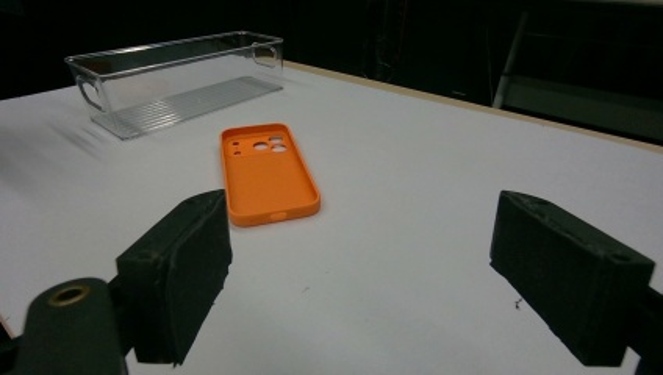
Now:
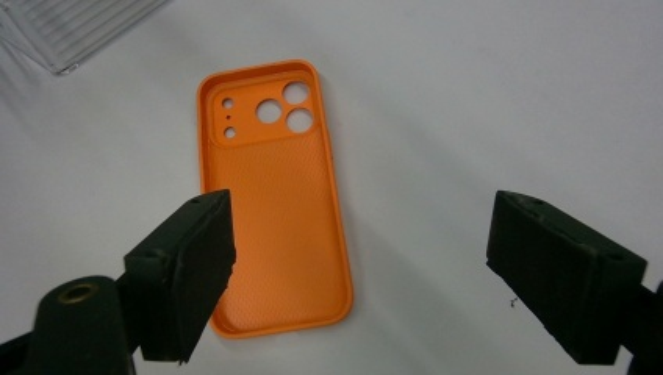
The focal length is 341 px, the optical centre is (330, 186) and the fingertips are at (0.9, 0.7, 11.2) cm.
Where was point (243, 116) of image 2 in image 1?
[245, 147]
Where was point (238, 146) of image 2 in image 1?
[242, 156]
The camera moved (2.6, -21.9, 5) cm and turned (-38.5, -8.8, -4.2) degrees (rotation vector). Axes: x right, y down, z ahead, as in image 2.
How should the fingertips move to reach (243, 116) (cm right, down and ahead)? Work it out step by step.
In image 1: (245, 147)
Lens distortion: small
Without the rotation = (245, 147) rotated by (38.5, 8.8, 4.2) degrees = (293, -156)
Parallax in y = -156 - 116 = -272 px
Pixels from centre = -156 - 186 = -342 px
Depth = (focal length * move down - pixels from centre * move ahead) / parallax = (341 * (-21.9) - (-342) * 5) / (-272) = (-7467.9 - (-1710)) / (-272) = -5757.9 / (-272) = 21.2 cm
Right of the camera = (x - centre x) * depth / focal length = (243 - 330) * 21.2 / 341 = -5.4 cm
Down from the camera = (y - centre y) * depth / focal length = (116 - 186) * 21.2 / 341 = -4.4 cm
From the fingertips = (right, down, depth) - fingertips = (-5.4, -4.4, 21.2) - (0.9, 0.7, 11.2) = (-6.3, -5.1, 10.0) cm
Would closing now pinch that exact spot? no
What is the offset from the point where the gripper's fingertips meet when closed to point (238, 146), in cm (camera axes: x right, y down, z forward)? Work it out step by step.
In image 1: (242, 156)
Lens distortion: small
Without the rotation = (242, 156) rotated by (38.5, 8.8, 4.2) degrees = (290, -139)
Parallax in y = -139 - 146 = -285 px
Pixels from centre = -139 - 186 = -325 px
Depth = (focal length * move down - pixels from centre * move ahead) / parallax = (341 * (-21.9) - (-325) * 5) / (-285) = (-7467.9 - (-1625)) / (-285) = -5842.9 / (-285) = 20.5 cm
Right of the camera = (x - centre x) * depth / focal length = (238 - 330) * 20.5 / 341 = -5.5 cm
Down from the camera = (y - centre y) * depth / focal length = (146 - 186) * 20.5 / 341 = -2.4 cm
From the fingertips = (right, down, depth) - fingertips = (-5.5, -2.4, 20.5) - (0.9, 0.7, 11.2) = (-6.4, -3.1, 9.3) cm
Would closing now pinch that exact spot? no
